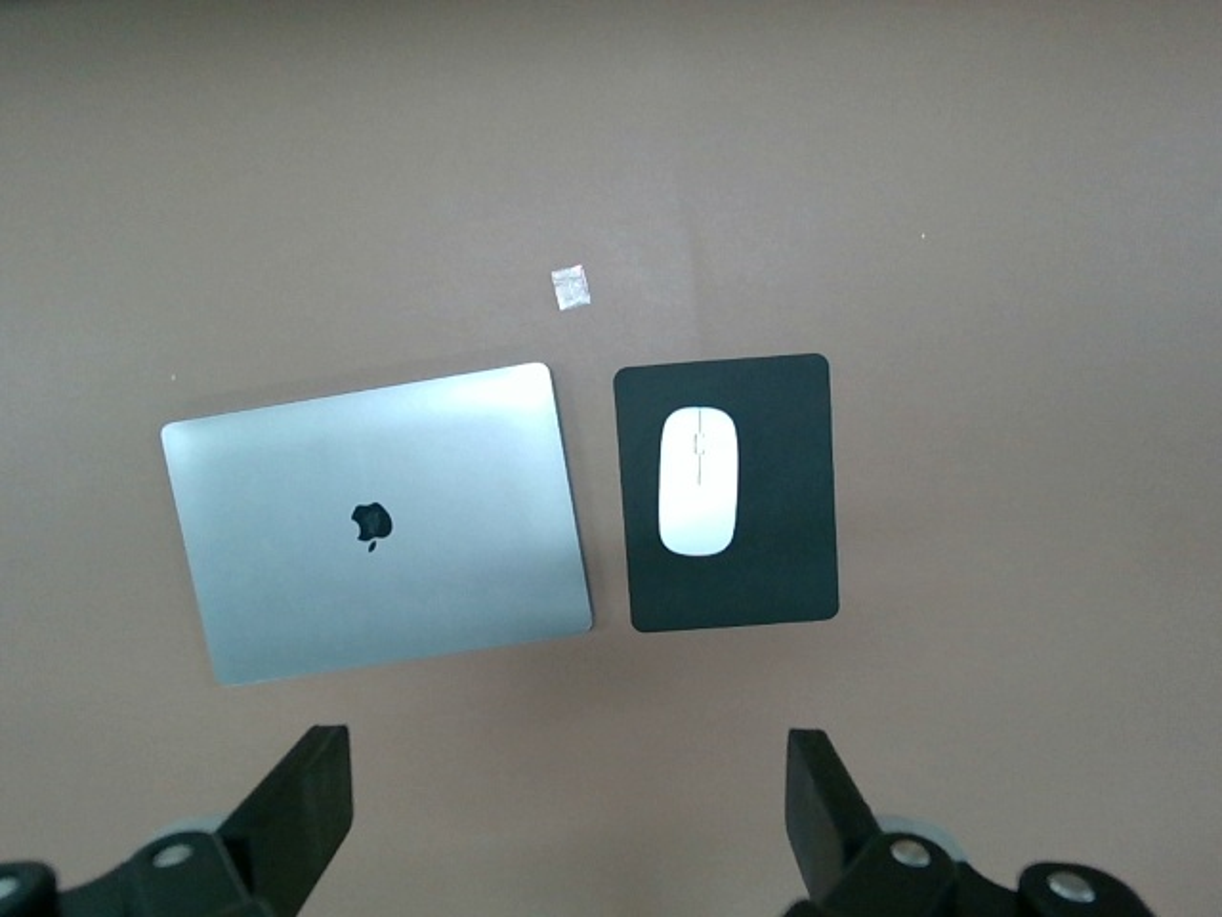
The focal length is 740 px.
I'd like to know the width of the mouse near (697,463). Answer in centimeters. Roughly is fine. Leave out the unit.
6
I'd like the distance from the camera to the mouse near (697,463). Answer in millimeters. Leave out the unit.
567
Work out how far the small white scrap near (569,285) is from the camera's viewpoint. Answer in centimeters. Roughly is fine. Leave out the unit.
55
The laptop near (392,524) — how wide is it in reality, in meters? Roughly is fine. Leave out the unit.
0.21
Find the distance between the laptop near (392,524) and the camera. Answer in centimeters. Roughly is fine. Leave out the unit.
56
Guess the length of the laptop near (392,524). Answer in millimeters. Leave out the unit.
302
